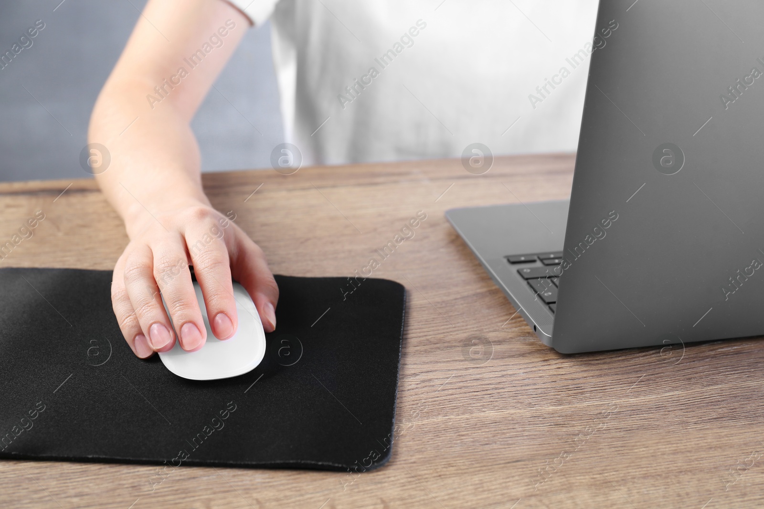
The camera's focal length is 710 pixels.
In terms of distance to the camera, between the laptop keyboard and the white computer mouse the larger belongs to the laptop keyboard.
distance from the laptop keyboard at column 540, row 274 to the white computer mouse at column 217, row 349 is roughly 0.22 meters
Pixel column 410, row 343 appears at a camera distance of 0.43 meters.
Relative to the camera, pixel column 629, row 135 sits at a depth of 0.36 meters.
The camera sees pixel column 13, row 378 at a depth of 0.39 meters.
Pixel column 440, row 359 appears at a camera distance of 0.42 meters.
The distance separating pixel column 440, row 359 and pixel column 629, row 135 is roughly 0.16 meters.
